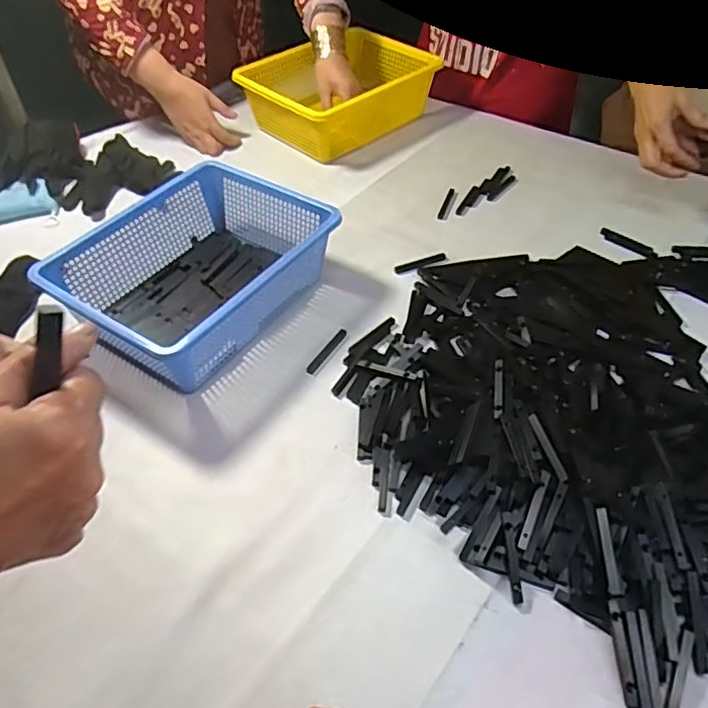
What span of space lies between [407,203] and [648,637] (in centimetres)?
69.1

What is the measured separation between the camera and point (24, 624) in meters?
0.512

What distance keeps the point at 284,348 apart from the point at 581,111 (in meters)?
0.776

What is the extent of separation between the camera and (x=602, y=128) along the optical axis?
1.117 m

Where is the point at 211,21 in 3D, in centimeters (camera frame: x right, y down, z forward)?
(-26.9, -62.9, 112.6)

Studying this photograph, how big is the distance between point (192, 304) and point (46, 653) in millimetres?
426

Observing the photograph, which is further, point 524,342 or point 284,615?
point 524,342

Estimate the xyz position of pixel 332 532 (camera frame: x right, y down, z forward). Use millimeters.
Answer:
(-21, 171, 571)

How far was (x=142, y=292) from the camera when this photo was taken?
0.802m

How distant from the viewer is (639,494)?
1.805ft

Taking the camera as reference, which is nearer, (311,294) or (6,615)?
(6,615)

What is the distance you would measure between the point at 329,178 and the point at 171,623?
75.5 centimetres

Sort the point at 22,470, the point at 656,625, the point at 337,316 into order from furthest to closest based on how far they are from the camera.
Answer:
the point at 337,316
the point at 656,625
the point at 22,470

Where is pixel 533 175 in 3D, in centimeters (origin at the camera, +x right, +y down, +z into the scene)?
(30.2, -30.1, 100.3)

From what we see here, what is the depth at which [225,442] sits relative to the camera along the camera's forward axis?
2.132 feet

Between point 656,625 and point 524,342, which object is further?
point 524,342

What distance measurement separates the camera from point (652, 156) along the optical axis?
2.700ft

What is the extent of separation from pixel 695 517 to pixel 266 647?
1.319ft

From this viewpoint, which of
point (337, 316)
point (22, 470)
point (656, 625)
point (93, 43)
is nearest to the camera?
point (22, 470)

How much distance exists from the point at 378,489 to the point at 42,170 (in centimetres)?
81.2

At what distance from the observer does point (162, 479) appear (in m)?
0.612

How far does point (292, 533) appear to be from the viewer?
570mm

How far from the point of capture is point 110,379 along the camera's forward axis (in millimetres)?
704
